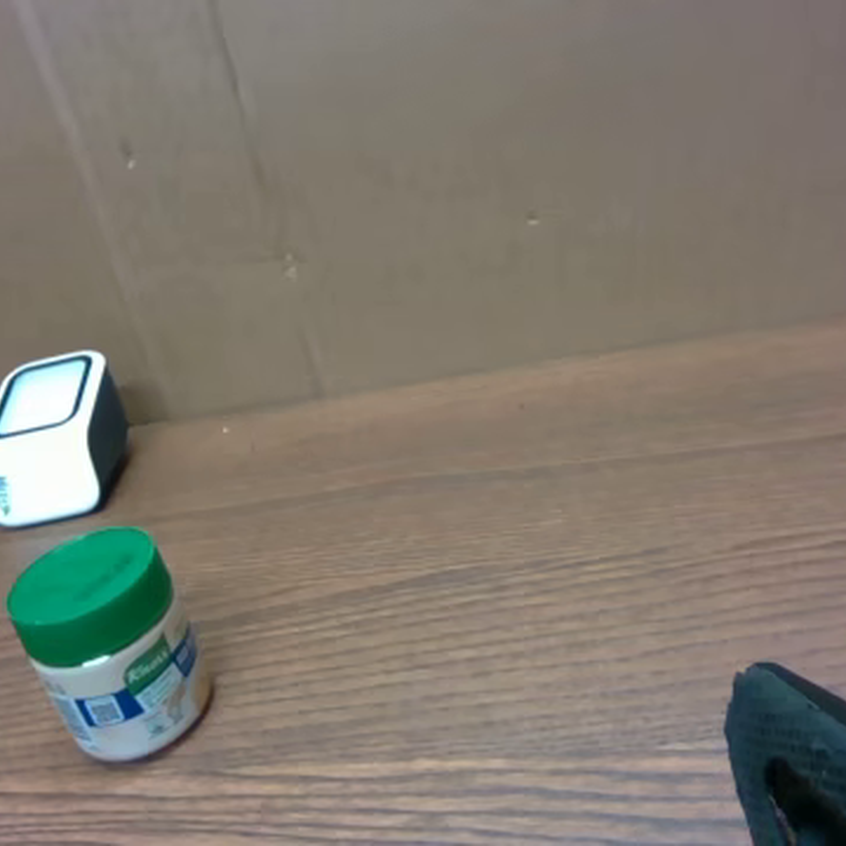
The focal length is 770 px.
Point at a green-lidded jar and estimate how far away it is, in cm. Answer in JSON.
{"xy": [104, 630], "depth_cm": 30.5}
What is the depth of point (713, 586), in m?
0.35
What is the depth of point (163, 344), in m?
0.66
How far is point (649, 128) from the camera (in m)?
0.53
